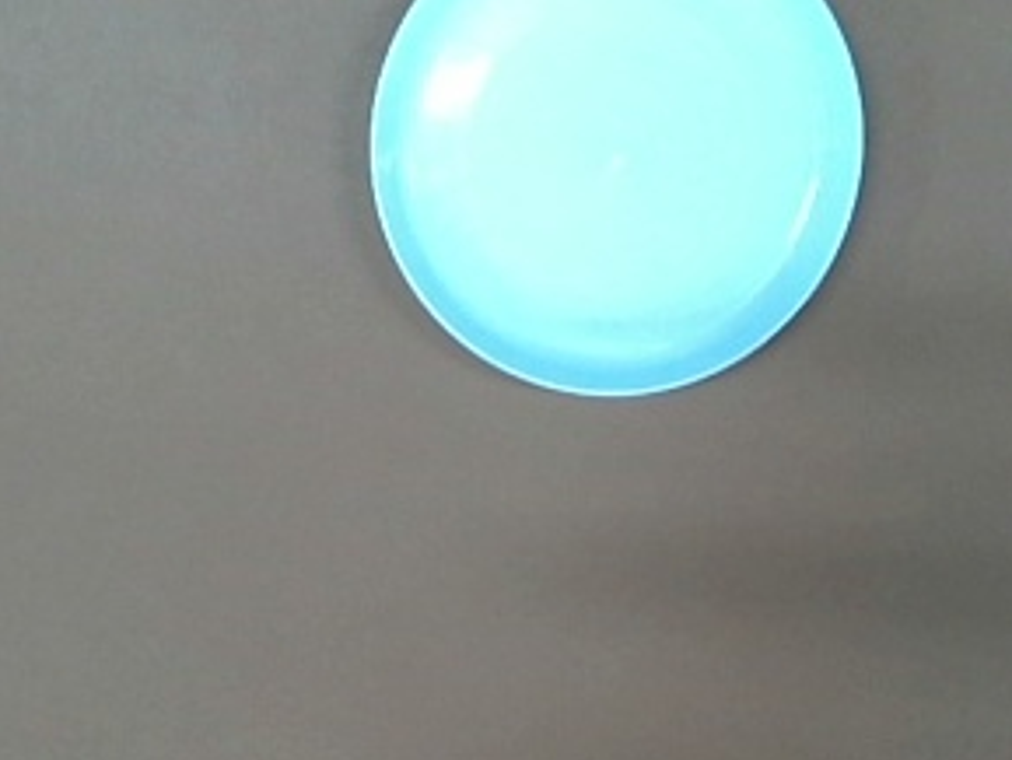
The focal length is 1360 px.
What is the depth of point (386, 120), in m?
0.520
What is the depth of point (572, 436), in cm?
55.9
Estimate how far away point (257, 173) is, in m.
0.539
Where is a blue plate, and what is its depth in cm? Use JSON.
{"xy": [614, 141], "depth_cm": 52.4}
